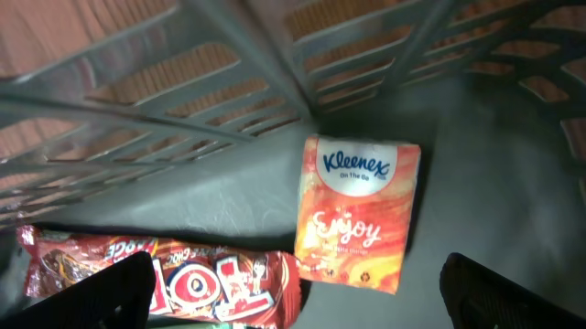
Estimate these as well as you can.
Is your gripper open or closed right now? Open
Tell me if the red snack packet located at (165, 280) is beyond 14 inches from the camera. no
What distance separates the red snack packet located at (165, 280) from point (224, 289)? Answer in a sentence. The distance from the red snack packet located at (165, 280) to point (224, 289) is 1.4 inches.
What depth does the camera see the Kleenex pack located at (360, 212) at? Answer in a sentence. The Kleenex pack located at (360, 212) is at a depth of 5.5 inches.
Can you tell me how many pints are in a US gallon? Eight pints
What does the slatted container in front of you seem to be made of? Grey plastic
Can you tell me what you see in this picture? Two dark gripper fingers reach over a grey slatted basket holding an orange Kleenex pack and a shiny red wrapper.
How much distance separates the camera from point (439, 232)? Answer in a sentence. Looking through the camera, point (439, 232) is about 6.4 inches away.
